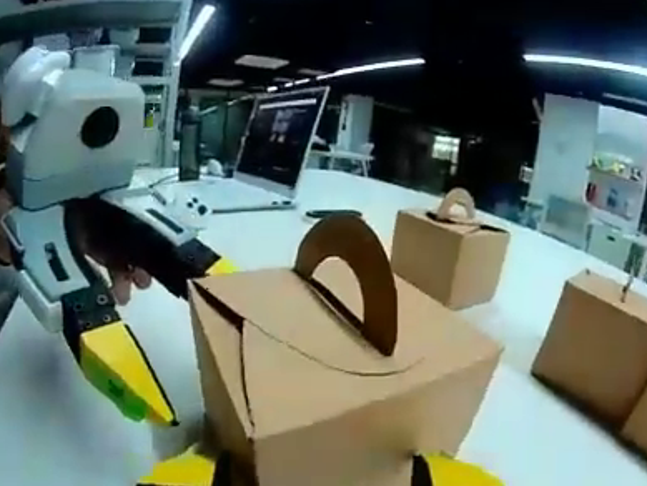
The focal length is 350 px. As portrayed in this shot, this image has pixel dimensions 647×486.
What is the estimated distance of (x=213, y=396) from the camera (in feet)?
0.360

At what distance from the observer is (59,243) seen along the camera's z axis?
137 millimetres

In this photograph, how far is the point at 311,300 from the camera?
0.135 metres

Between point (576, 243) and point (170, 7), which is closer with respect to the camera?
point (170, 7)

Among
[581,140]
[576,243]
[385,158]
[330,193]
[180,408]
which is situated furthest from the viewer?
[385,158]

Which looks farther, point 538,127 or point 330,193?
point 538,127

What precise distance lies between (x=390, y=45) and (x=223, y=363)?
530.5 centimetres

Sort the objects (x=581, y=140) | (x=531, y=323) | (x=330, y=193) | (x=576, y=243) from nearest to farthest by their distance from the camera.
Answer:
(x=531, y=323), (x=330, y=193), (x=576, y=243), (x=581, y=140)

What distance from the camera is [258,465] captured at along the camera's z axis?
76mm

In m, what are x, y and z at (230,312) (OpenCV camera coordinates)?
(-0.035, 0.025, 0.127)

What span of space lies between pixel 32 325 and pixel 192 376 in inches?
6.53

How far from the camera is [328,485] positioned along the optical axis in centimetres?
9.2

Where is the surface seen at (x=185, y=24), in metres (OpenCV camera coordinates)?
(-0.856, -1.434, 1.809)

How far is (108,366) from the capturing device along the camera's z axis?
0.366ft

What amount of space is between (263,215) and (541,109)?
17.693 ft

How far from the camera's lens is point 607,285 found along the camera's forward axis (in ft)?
0.722

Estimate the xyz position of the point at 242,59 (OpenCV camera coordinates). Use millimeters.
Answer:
(-1314, -3093, 5169)

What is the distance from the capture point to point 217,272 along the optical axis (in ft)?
0.600

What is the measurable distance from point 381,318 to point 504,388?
0.586 ft

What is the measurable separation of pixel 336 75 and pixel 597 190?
449.8cm

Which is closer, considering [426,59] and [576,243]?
[576,243]

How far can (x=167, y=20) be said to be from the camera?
1997 mm

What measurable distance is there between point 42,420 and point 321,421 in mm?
178
